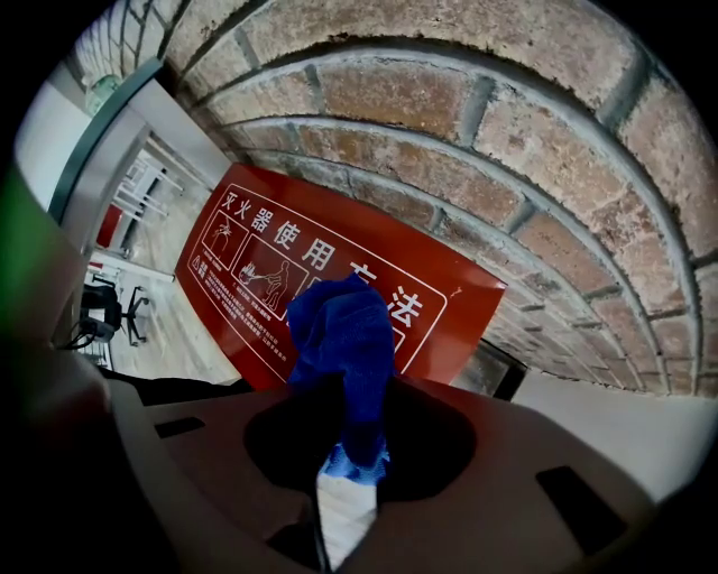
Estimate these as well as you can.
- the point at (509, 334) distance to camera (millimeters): 324
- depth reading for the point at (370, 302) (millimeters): 108
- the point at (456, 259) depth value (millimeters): 112
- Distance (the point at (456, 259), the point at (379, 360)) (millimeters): 86
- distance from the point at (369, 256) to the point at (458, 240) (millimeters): 125
